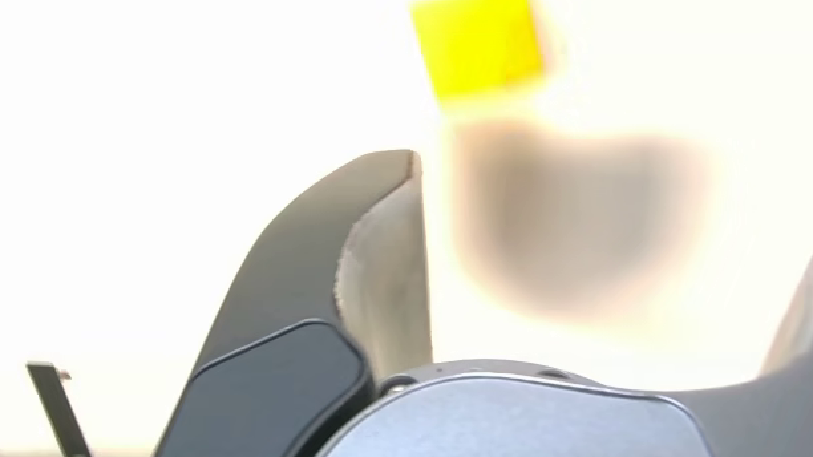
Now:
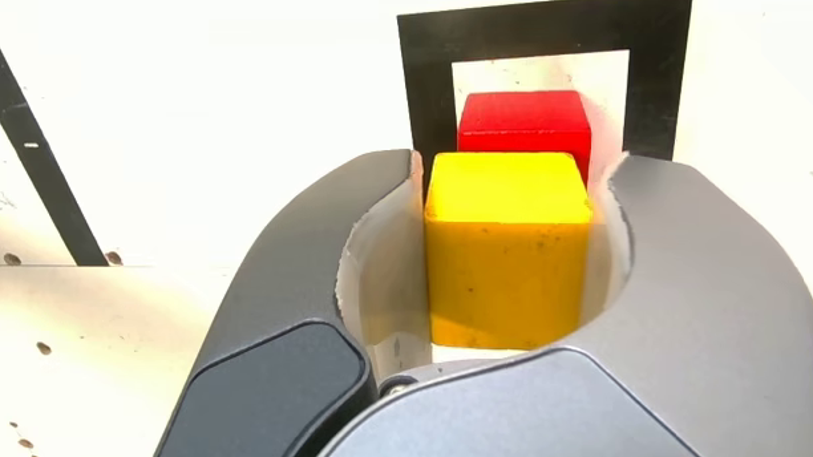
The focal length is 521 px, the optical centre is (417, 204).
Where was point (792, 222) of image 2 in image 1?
out of view
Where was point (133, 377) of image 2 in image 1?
out of view
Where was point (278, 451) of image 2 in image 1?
on the gripper
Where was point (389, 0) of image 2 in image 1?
hidden
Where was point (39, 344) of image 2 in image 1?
out of view
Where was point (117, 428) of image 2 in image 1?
out of view
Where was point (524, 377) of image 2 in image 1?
on the gripper
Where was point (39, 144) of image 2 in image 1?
out of view
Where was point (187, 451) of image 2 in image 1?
on the gripper
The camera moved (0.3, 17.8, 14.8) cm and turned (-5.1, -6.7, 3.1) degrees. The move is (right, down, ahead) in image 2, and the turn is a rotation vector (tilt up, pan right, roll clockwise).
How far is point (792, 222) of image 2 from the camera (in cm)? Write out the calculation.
Same point in image 1: out of view, so can't triangulate
Estimated depth: about 19.6 cm
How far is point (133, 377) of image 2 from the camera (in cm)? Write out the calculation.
Same point in image 1: out of view, so can't triangulate
Estimated depth: about 31.1 cm
